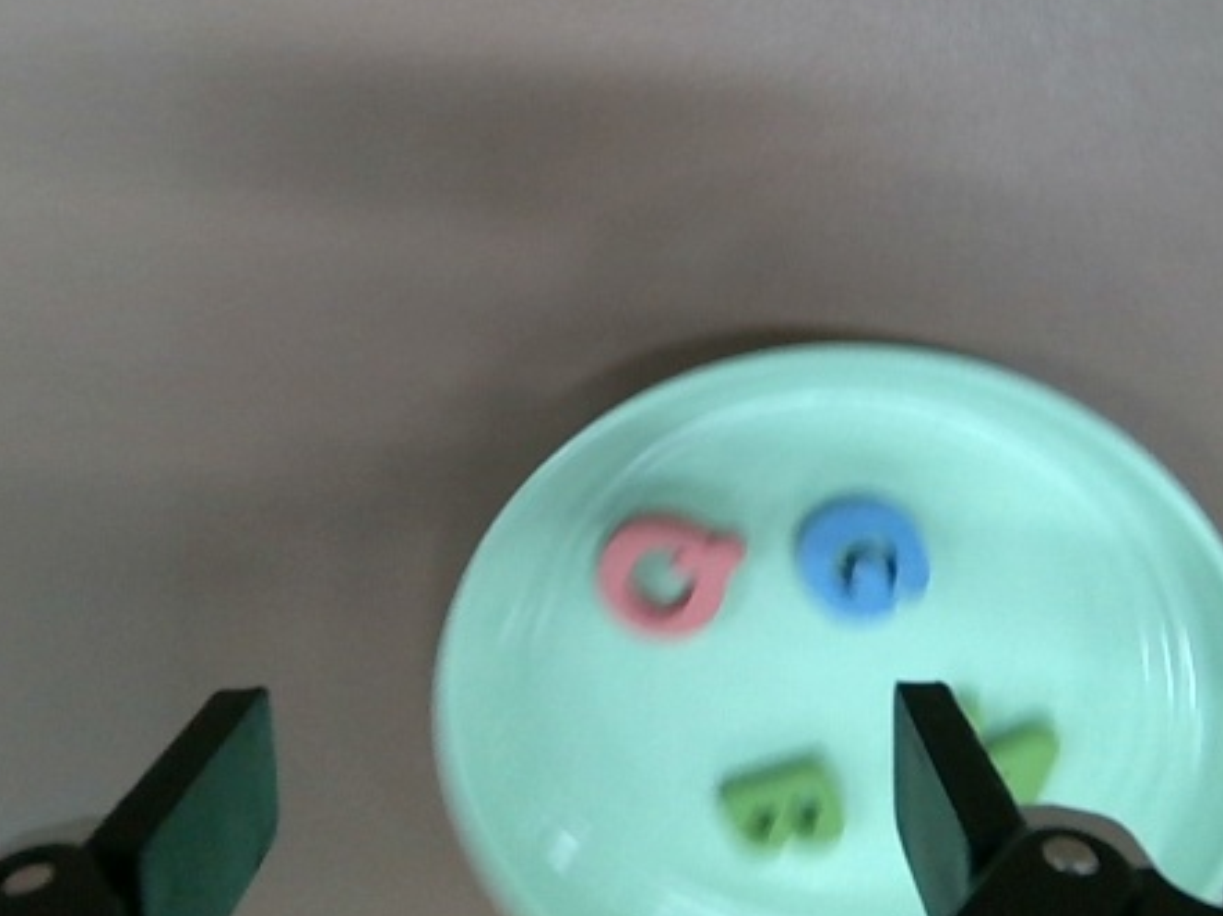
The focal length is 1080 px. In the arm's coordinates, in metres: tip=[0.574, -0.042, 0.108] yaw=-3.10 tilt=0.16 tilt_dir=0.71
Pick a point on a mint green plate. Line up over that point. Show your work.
Mint green plate: pixel (1086, 612)
Going straight down, the gripper lands at: (659, 463)
Offset right in the image ≈ 0.105 m
Offset up in the image ≈ -0.038 m
Image right, in the arm's axes = (cos(yaw), sin(yaw)) = (cos(-3.10), sin(-3.10)) = (-0.999, -0.042)
Image up, in the arm's axes = (-sin(yaw), cos(yaw)) = (0.042, -0.999)
Move = offset right × image right + offset up × image up = 0.105 × (-0.999, -0.042) + (-0.038) × (0.042, -0.999) = (-0.106, 0.034) m
Goal = tip + move = (0.574, -0.042) + (-0.106, 0.034) = (0.468, -0.008) m
Length of the move = √((-0.106)² + 0.034²) = 0.111 m
Lined up already (within 0.02 m)? 0.111 ≥ 0.02, so no
